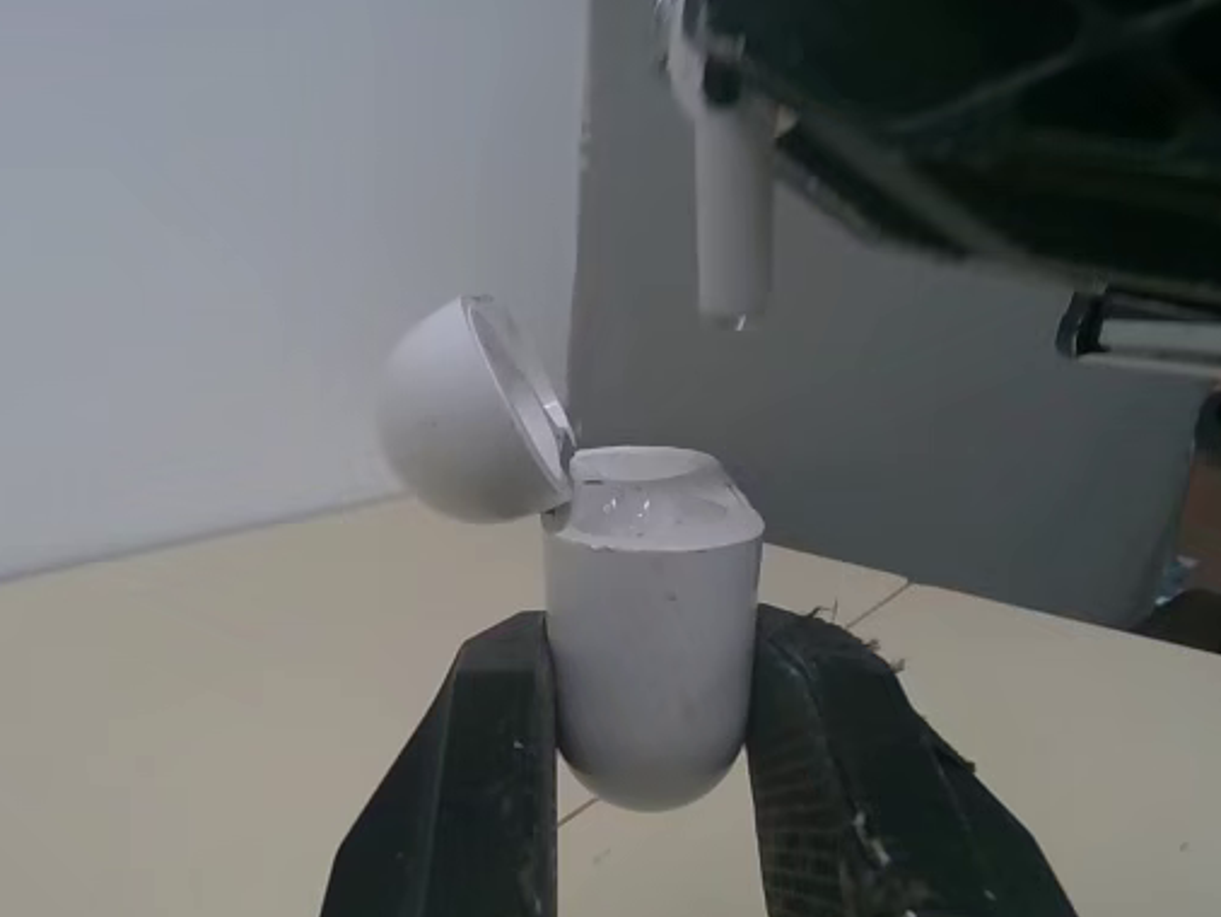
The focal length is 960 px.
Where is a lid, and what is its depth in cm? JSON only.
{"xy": [471, 442], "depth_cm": 8.0}
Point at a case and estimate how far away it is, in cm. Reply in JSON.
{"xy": [645, 631], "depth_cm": 8.1}
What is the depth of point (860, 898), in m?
0.061
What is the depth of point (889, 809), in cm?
6.4
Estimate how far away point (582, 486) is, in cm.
8.5
